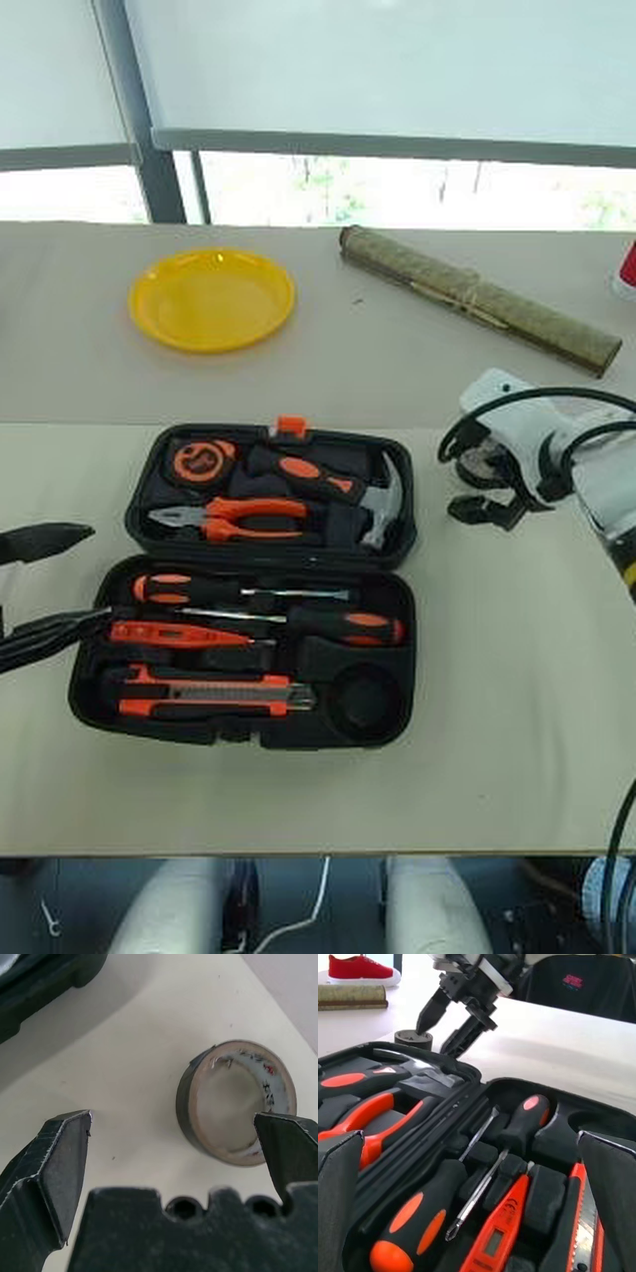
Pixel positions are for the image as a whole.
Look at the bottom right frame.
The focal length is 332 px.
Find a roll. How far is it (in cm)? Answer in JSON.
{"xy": [414, 1039], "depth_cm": 41.6}
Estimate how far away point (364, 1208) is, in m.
0.168
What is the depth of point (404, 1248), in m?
0.156
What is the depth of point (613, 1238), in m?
0.081
